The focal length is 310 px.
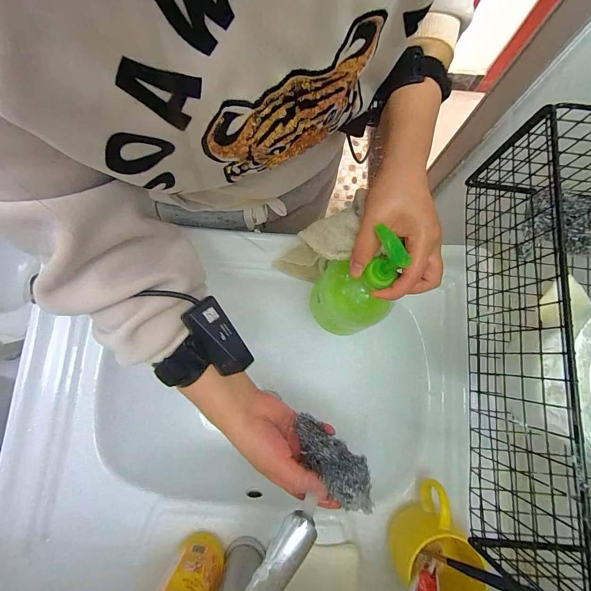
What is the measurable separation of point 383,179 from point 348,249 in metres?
0.070

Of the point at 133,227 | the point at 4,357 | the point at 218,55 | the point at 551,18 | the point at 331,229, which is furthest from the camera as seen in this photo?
the point at 4,357

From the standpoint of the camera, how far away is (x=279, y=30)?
0.180 metres

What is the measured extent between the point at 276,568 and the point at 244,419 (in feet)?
0.405

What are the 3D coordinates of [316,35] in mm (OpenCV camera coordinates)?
(12, -153, 184)

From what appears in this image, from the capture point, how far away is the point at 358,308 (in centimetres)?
32.0

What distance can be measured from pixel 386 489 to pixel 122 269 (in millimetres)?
440

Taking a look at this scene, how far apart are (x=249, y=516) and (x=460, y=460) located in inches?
11.16

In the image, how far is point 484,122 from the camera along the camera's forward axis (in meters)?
0.479

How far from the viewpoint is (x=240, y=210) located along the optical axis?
0.414 metres

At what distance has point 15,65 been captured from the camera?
12.3 cm

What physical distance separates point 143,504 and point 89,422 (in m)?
0.129

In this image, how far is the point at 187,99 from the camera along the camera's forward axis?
16.6cm

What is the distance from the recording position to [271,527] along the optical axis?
399 millimetres

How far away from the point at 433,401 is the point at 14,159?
0.487m

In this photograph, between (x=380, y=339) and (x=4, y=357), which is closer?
(x=380, y=339)

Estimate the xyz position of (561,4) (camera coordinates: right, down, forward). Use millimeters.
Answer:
(299, -329, 353)

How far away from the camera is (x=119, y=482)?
16.30 inches

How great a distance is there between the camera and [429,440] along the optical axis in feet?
1.401

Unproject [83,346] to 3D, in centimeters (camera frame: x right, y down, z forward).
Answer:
(-29.1, 7.0, 42.9)

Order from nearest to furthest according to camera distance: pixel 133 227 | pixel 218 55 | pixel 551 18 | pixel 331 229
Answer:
pixel 218 55 → pixel 133 227 → pixel 331 229 → pixel 551 18

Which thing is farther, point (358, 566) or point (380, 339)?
point (380, 339)

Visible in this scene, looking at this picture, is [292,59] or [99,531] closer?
[292,59]
